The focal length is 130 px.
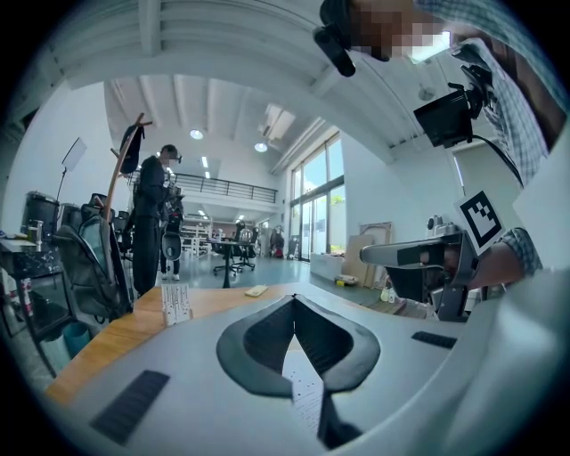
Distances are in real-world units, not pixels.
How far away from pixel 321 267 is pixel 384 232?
1.563 meters

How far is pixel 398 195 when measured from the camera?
206.5 centimetres

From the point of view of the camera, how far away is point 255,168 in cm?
612.3

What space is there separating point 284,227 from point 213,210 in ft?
10.909

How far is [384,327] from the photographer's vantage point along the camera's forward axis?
366 millimetres

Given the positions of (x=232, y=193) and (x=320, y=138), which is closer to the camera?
(x=320, y=138)

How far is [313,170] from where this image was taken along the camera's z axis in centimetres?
497.2

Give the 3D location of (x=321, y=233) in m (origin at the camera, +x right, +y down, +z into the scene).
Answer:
(1.042, 0.192, 4.381)

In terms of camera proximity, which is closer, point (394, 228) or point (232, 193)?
point (394, 228)

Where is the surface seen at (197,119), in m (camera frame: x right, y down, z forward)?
(-3.722, -4.377, 3.916)

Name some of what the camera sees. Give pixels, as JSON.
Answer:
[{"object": "page", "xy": [307, 396]}]

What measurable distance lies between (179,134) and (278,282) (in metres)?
7.045

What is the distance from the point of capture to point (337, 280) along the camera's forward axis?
246.6 centimetres

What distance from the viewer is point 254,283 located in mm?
2233

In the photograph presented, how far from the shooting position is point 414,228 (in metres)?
1.781

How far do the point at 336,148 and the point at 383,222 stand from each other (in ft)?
10.034

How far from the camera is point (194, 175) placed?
499.8 centimetres

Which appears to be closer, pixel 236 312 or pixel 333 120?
pixel 236 312
